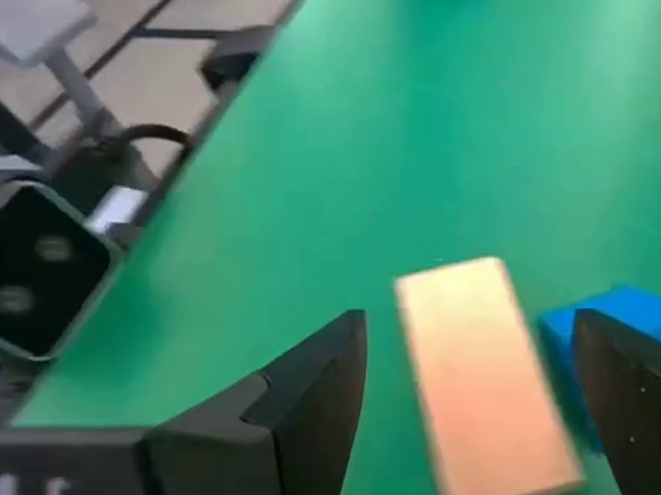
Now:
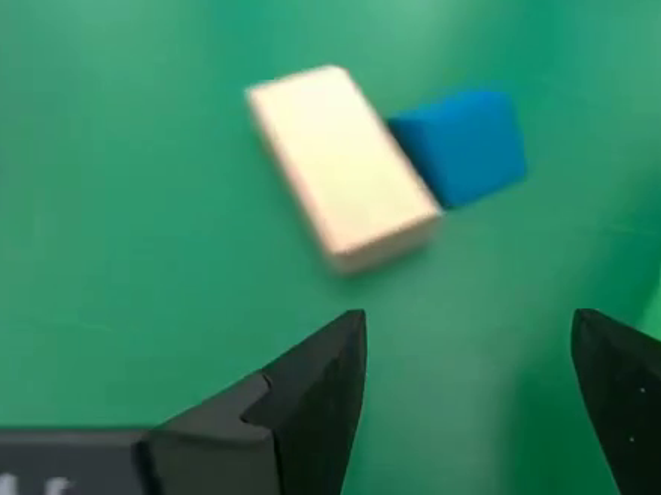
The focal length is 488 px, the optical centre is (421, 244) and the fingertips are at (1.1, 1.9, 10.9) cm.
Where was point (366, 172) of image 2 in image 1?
[503, 411]
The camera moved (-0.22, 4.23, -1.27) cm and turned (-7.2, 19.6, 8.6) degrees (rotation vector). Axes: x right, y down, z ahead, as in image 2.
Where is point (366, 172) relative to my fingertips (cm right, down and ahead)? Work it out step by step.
In image 1: (503, 411)
Lens distortion: small
With the camera's turn undone = (503, 411) rotated by (7.2, -19.6, -8.6) degrees = (354, 343)
Parallax in y = 343 - 172 = 171 px
Pixels from centre = 343 - 244 = 99 px
Depth = (focal length * move down - pixels from centre * move ahead) / parallax = (488 * 4.23 - 99 * (-1.27)) / 171 = (2064.24 - (-125.73)) / 171 = 2189.97 / 171 = 12.8 cm
Right of the camera = (x - centre x) * depth / focal length = (366 - 421) * 12.8 / 488 = -1.4 cm
Down from the camera = (y - centre y) * depth / focal length = (172 - 244) * 12.8 / 488 = -1.9 cm
From the fingertips = (right, down, depth) - fingertips = (-1.4, -1.9, 12.8) - (1.1, 1.9, 10.9) = (-2.5, -3.8, 1.9) cm
Would the fingertips close on that exact spot? no
